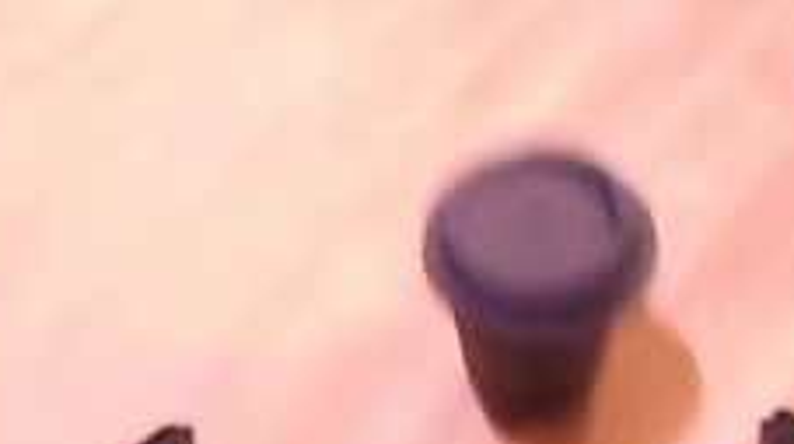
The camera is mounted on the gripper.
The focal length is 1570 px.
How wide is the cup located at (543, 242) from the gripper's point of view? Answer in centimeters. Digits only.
3

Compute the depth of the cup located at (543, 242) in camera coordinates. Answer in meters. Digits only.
0.24

